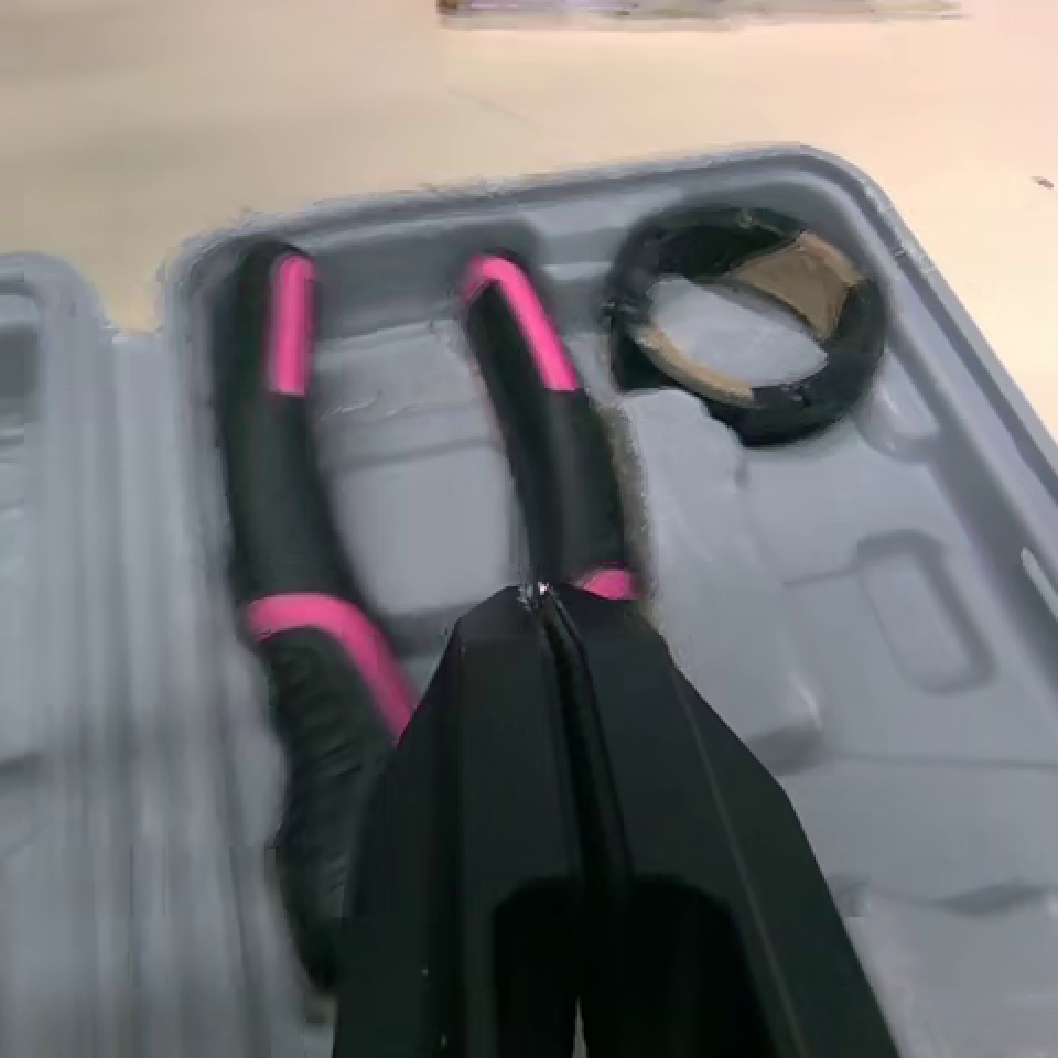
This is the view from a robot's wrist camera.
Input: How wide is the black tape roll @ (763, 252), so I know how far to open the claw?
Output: ~4.6 centimetres
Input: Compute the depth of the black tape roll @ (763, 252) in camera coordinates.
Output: ~15.3 centimetres
